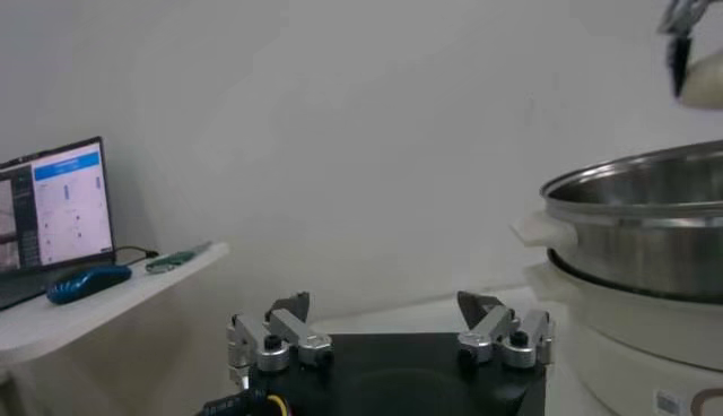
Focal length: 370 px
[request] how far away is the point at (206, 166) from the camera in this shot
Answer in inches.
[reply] approximately 29.5 in
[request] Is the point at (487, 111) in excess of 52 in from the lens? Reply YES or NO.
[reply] NO
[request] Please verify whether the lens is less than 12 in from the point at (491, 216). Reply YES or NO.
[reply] NO
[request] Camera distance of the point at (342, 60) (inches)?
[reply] approximately 26.5 in
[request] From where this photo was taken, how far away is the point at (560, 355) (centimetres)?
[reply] approximately 46.6 cm
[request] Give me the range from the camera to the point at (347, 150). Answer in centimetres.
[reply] approximately 70.1 cm
